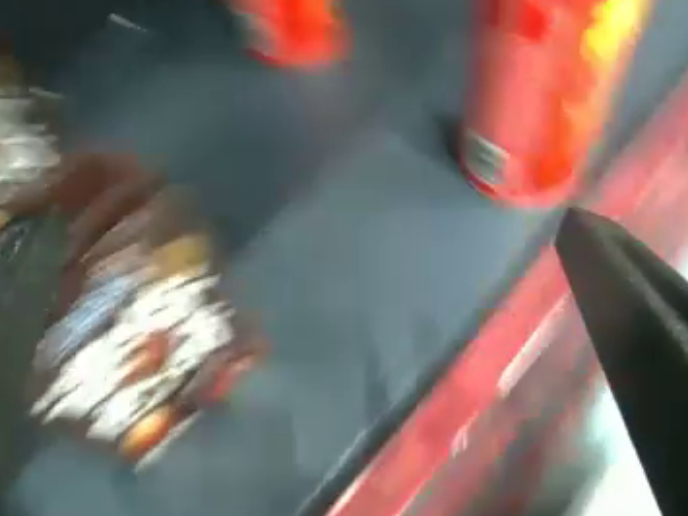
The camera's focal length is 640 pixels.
> What depth would a depth sensor at the camera report for the surface at x=281, y=400 in centimetres? Digits only.
32.4
> What depth would a depth sensor at the camera report for the surface at x=101, y=169 in centimetres? Digits only.
20.7
> What depth would a depth sensor at the camera report for the surface at x=619, y=198 in centimetres? Digits only.
37.9
